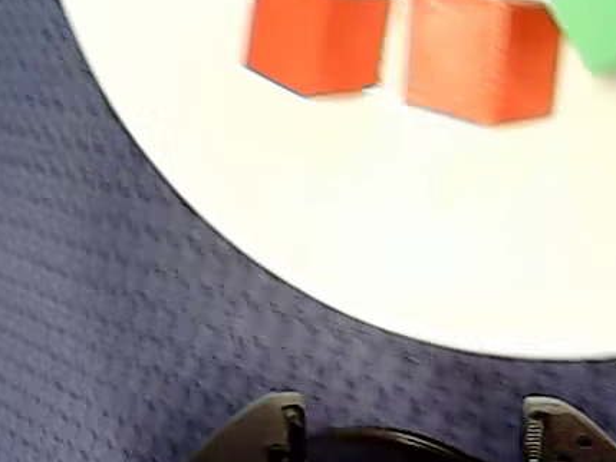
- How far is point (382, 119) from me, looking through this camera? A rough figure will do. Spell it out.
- Eighteen centimetres
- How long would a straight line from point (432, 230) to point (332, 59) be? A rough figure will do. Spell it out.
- Four centimetres
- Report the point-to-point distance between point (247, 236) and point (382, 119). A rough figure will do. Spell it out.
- Four centimetres
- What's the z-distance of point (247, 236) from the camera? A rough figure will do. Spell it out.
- Eighteen centimetres
